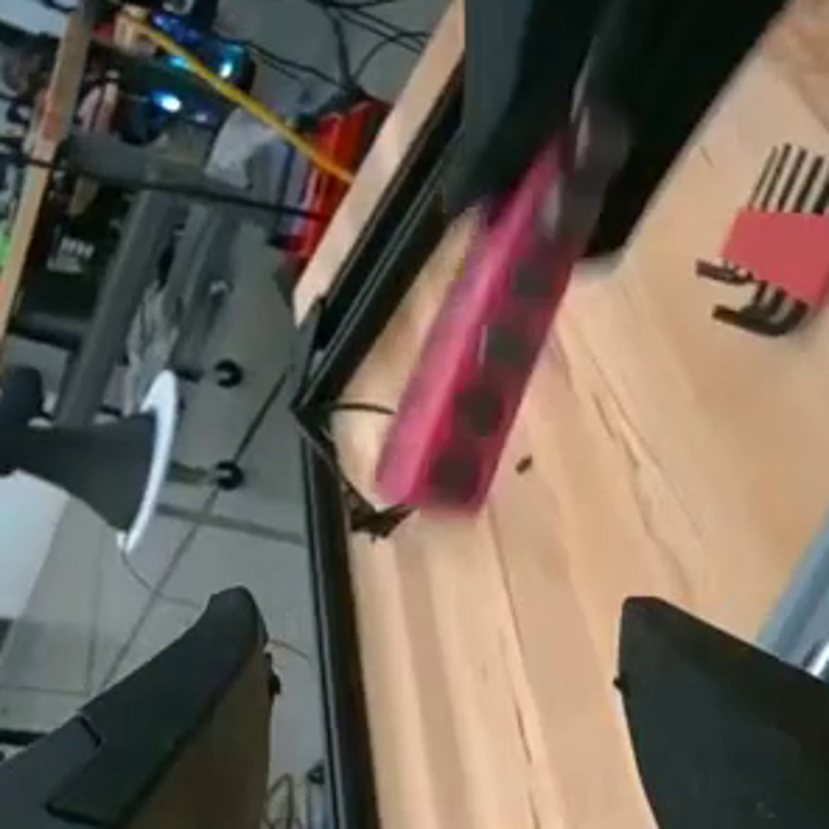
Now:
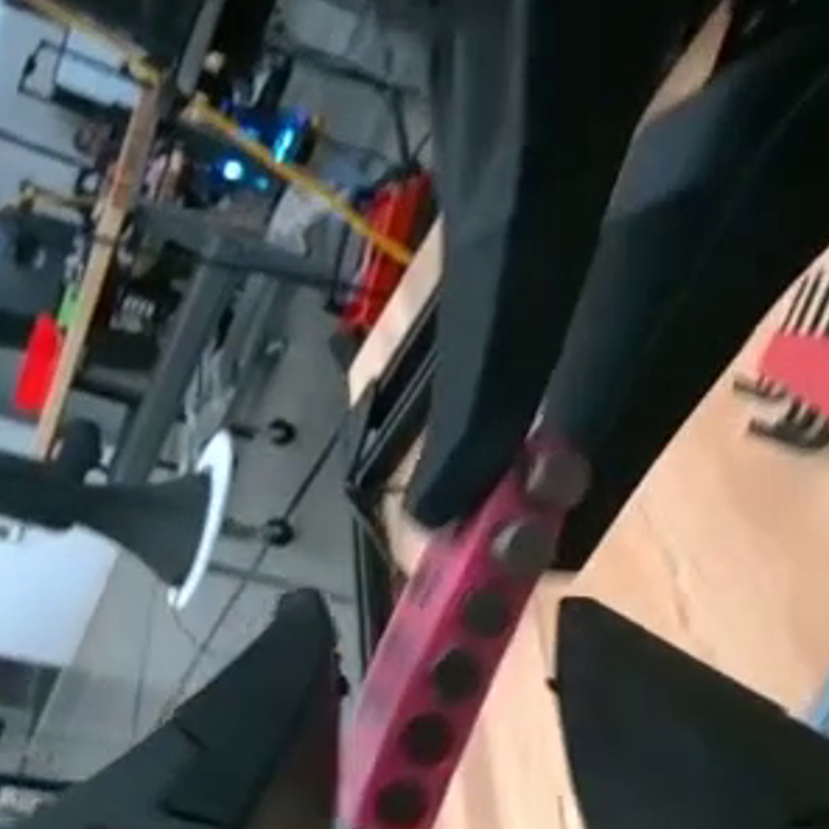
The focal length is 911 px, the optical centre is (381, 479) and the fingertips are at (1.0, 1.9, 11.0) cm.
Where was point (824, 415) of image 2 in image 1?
[792, 298]
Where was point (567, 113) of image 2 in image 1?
out of view
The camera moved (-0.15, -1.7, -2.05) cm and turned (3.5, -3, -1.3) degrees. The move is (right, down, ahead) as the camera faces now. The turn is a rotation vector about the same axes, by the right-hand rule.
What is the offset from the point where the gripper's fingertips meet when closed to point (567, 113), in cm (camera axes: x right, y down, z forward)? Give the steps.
Match in image 1: out of view, so can't triangulate
Depth ≈ 9.4 cm
Right of the camera = (x − centre x) × depth ÷ focal length = (567 − 381) × 9.4 ÷ 911 = 1.9 cm
Down from the camera = (y − centre y) × depth ÷ focal length = (113 − 479) × 9.4 ÷ 911 = -3.8 cm
Offset = (right, down, depth) − fingertips = (1.9, -3.8, 9.4) − (1.0, 1.9, 11.0) = (0.9, -5.7, -1.6) cm
Would closing now pinch that exact spot? no
